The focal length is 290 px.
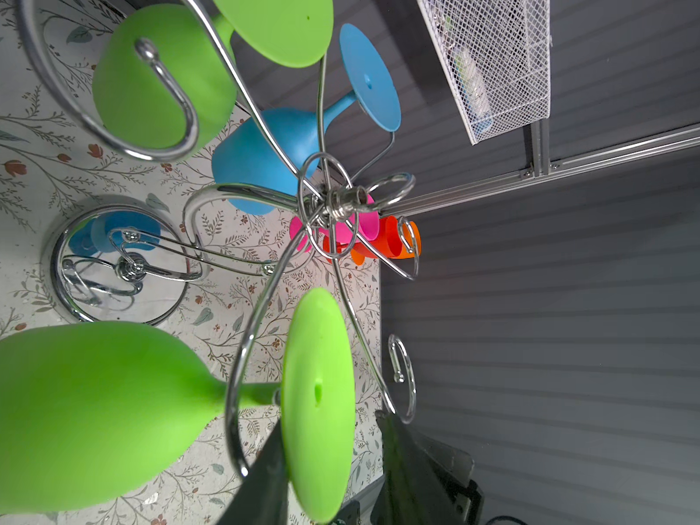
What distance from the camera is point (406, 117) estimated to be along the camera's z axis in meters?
0.62

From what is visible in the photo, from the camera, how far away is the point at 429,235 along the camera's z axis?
0.94m

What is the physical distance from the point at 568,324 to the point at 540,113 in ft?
1.61

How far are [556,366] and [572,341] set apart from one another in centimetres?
6.6

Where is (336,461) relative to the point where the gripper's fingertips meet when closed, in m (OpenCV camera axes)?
(0.000, 0.015, 0.011)

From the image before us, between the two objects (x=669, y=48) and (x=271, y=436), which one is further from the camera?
(x=669, y=48)

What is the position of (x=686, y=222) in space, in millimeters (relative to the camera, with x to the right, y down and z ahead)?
(692, -78, 639)

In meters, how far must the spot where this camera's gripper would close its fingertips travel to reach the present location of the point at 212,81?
0.20

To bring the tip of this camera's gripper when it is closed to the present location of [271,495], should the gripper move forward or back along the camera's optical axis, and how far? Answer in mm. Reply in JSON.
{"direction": "back", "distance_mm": 30}

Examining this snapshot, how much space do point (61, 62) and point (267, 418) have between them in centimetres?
52.9

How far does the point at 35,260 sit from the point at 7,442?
287mm

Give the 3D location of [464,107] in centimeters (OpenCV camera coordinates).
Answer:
(15.6, -19.9, 41.4)

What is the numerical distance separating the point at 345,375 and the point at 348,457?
30 millimetres

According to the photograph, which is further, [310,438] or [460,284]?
[460,284]

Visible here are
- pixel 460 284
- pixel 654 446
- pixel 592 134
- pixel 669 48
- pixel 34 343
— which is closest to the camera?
pixel 34 343

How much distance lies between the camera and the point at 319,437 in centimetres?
9.5

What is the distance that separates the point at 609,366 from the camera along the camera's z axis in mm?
654

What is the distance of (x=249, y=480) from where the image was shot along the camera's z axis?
66mm

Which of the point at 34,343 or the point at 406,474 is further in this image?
the point at 34,343

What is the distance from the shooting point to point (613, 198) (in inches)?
28.02

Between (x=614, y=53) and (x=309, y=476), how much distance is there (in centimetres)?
69.7

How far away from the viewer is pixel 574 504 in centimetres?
63.8

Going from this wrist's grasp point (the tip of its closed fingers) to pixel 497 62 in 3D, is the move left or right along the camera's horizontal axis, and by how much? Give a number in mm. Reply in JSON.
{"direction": "right", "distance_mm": 208}

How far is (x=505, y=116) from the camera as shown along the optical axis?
1.475ft

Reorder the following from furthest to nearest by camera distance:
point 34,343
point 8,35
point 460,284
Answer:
point 460,284 > point 8,35 > point 34,343

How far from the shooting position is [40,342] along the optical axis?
0.11 metres

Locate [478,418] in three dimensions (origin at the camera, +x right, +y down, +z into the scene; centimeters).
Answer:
(32.5, 37.0, 76.4)
